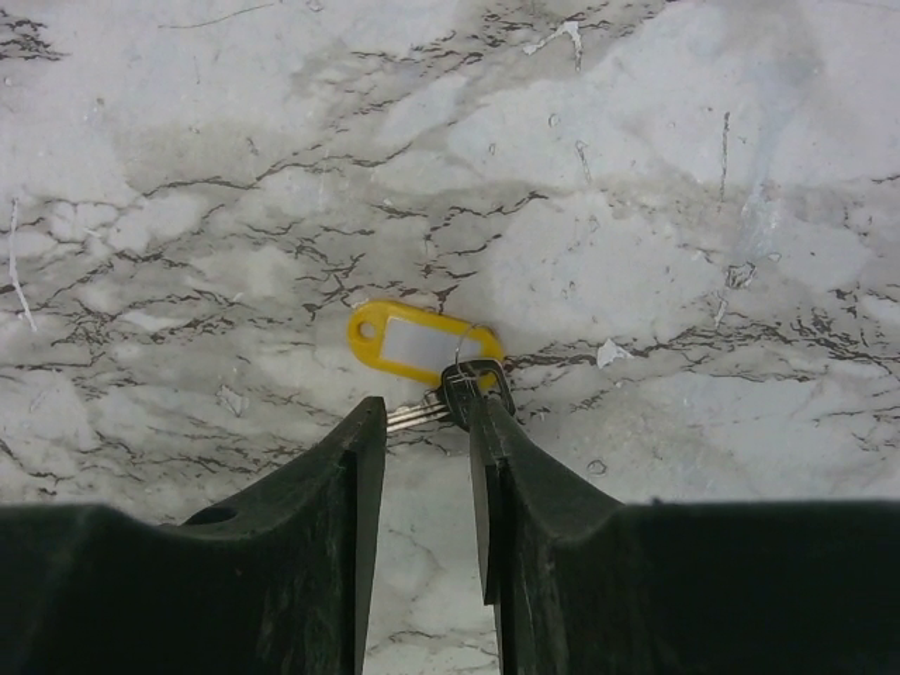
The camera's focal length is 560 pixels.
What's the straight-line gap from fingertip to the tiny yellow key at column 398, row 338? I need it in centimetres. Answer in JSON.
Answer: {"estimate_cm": 3.2}
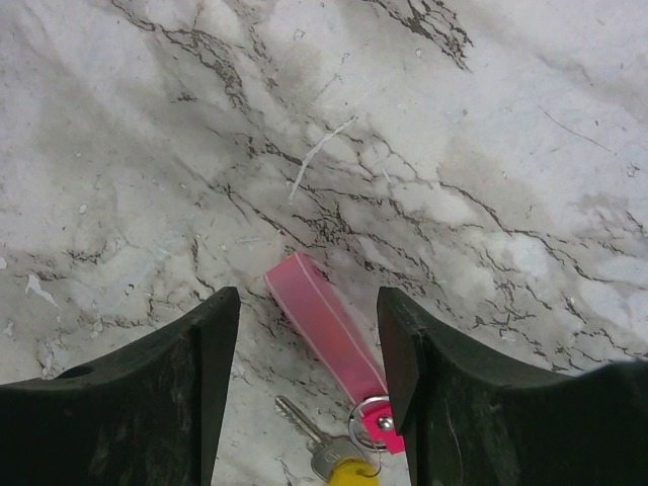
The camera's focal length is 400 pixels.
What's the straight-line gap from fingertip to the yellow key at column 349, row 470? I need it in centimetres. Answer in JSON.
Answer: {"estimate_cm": 9.6}
